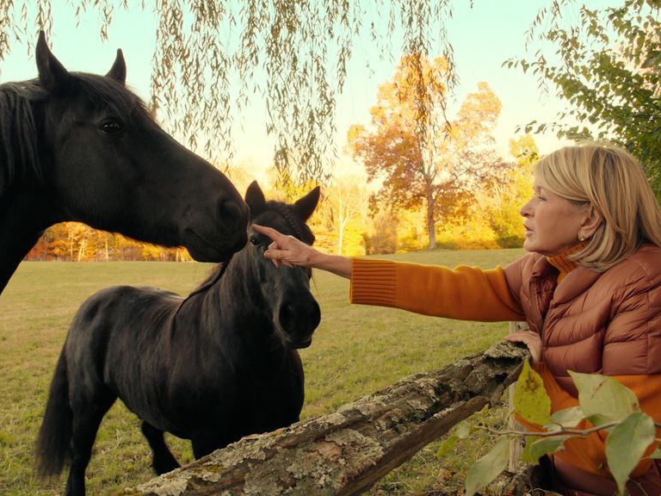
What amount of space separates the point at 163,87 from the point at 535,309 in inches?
92.5

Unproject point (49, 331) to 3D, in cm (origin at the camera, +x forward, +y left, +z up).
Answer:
(1297, 692, -204)

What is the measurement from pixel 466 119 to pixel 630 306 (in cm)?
2664

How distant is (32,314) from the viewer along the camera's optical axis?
15.5 metres

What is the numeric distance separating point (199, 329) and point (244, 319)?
0.43 metres

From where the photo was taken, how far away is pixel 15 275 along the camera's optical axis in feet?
80.1

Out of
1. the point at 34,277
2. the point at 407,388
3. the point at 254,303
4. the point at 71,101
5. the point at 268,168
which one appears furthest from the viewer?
the point at 34,277

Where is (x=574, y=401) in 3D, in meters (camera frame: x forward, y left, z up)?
(1.74, -0.77, -0.49)

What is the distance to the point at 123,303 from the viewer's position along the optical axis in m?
4.57

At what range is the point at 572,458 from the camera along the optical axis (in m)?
1.68

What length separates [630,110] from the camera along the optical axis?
441cm

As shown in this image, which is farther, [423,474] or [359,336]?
[359,336]

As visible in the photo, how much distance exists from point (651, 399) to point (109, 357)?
3.89 meters

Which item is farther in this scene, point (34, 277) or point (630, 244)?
point (34, 277)

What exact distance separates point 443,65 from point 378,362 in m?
6.90

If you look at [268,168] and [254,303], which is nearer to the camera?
[254,303]

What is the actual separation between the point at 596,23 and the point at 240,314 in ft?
11.4

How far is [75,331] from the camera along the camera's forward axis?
4.70 metres

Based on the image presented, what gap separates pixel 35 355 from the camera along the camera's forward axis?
10.6m

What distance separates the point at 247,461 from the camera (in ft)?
3.33

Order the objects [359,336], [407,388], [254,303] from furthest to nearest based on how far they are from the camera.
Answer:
1. [359,336]
2. [254,303]
3. [407,388]

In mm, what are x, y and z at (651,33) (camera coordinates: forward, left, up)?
(4212, -2447, 1642)

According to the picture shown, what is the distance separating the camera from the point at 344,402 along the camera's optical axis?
23.2ft
